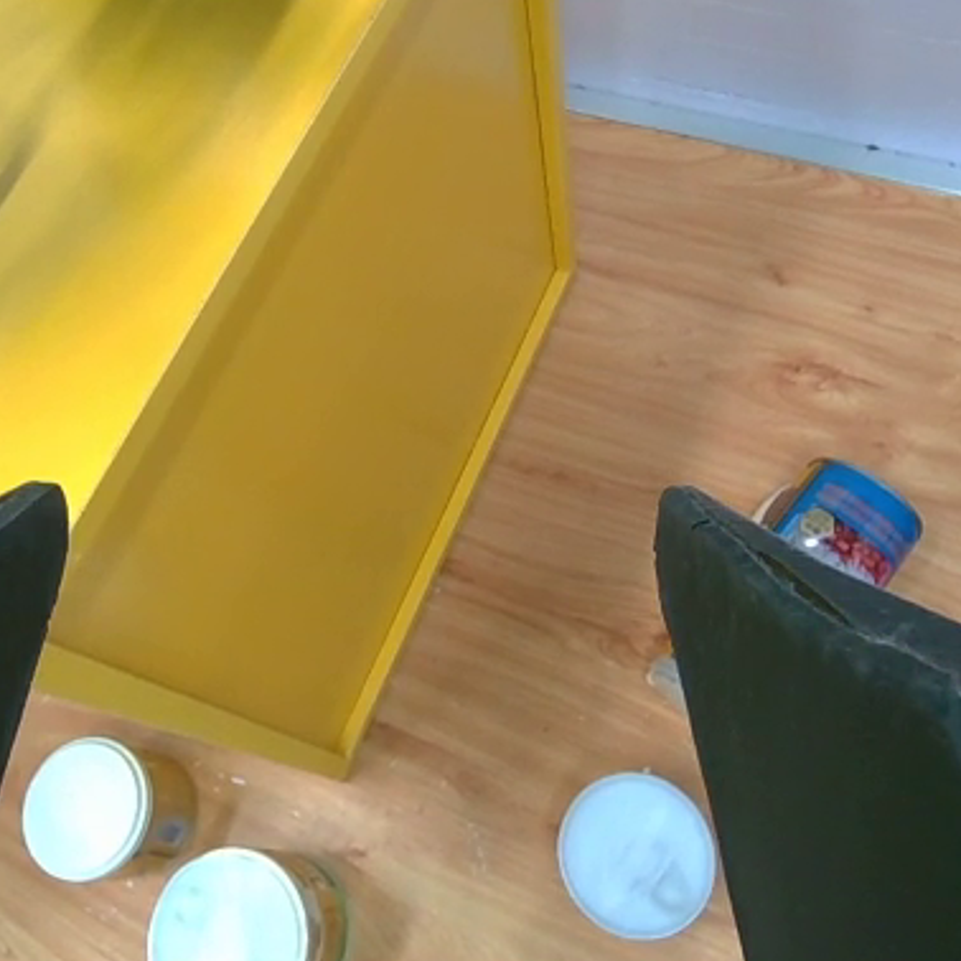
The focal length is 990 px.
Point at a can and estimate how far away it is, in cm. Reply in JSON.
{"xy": [840, 514], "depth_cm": 49.0}
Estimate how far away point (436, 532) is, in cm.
57.8
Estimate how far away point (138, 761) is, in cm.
49.8
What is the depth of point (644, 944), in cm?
48.1
